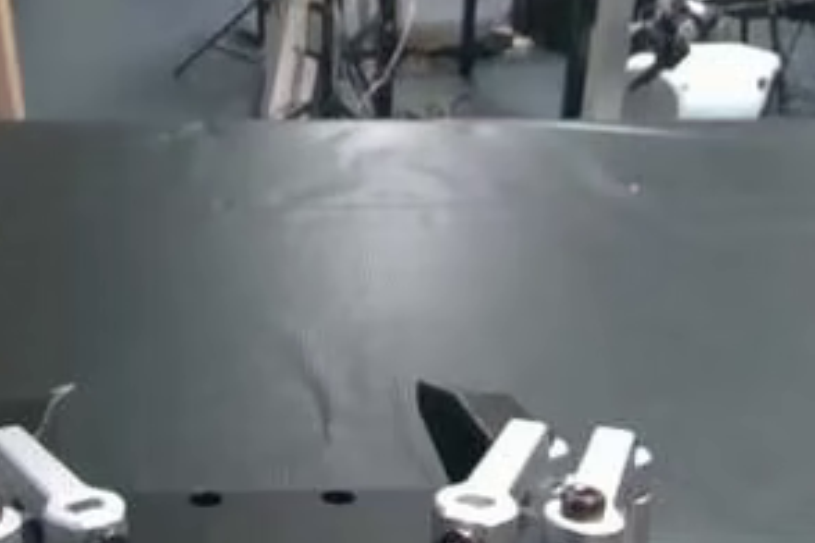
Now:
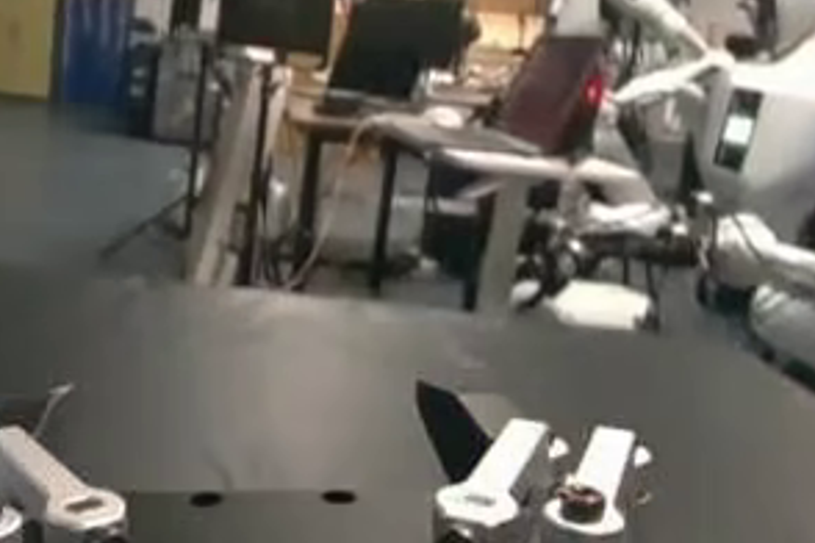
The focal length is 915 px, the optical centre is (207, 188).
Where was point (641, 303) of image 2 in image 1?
[768, 64]
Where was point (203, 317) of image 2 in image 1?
[278, 160]
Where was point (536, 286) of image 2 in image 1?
[652, 59]
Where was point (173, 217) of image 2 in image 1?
[244, 25]
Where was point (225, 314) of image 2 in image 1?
[304, 153]
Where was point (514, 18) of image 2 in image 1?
out of view
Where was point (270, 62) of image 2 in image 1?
out of view
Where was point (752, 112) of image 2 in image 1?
out of view
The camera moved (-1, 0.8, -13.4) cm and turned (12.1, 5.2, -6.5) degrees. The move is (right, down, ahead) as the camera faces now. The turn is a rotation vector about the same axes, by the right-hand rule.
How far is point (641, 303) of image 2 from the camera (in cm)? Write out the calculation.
In image 1: (768, 64)
Lens distortion: small
With the camera's turn undone = (768, 64) rotated by (-12.1, -5.2, 6.5) degrees = (659, 316)
Disparity in x = 659 - 641 = 18 px
Pixels from centre = 659 - 207 = 452 px
Depth = (focal length * move right - pixels from centre * move ahead) / disparity = (915 * (-1) - 452 * (-13.4)) / 18 = (-915 - (-6056.8)) / 18 = 5141.8 / 18 = 285.7 cm
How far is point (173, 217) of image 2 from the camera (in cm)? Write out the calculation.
In image 1: (244, 25)
Lens distortion: small
With the camera's turn undone = (244, 25) rotated by (-12.1, -5.2, 6.5) degrees = (168, 220)
Disparity in x = 168 - 173 = -5 px, too small to triangulate
Estimated depth ~ 420.4 cm
